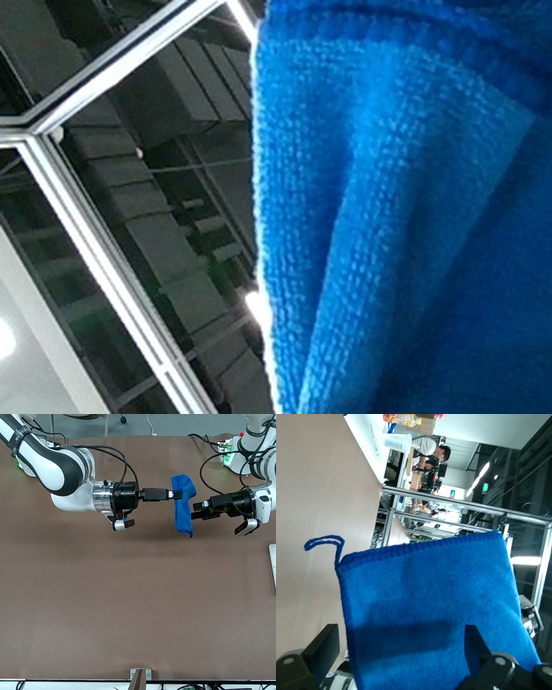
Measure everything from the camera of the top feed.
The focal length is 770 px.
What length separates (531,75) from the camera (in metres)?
0.13

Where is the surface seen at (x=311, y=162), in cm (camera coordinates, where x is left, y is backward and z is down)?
(-0.6, -13.4, -0.8)

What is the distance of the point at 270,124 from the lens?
13.7cm

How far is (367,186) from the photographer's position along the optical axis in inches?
5.05

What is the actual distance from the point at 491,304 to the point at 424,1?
57 millimetres

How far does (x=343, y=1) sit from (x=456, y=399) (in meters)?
0.08

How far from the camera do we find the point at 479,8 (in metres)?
0.14

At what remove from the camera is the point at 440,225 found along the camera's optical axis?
131 mm

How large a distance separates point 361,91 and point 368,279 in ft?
0.10

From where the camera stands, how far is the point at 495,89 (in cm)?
12.8

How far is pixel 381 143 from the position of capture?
12.8cm

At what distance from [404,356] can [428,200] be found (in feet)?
0.10

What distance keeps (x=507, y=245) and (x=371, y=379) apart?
0.120 feet

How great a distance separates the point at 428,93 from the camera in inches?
4.96

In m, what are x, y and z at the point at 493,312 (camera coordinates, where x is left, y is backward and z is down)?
(-0.041, -0.140, 0.020)

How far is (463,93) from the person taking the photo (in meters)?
0.13

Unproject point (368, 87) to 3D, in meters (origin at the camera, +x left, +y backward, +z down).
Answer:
(-0.016, -0.130, -0.020)
